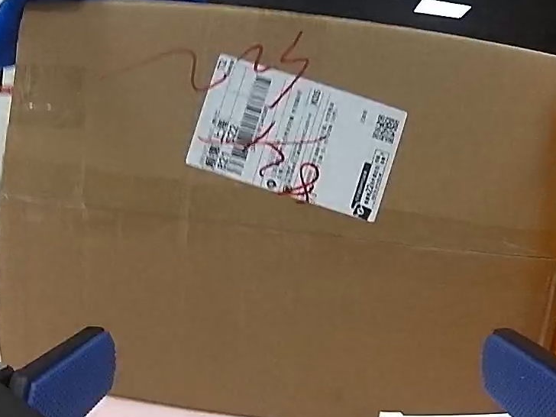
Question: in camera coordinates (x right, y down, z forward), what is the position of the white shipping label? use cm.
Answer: (-0.1, -4.0, 36.7)

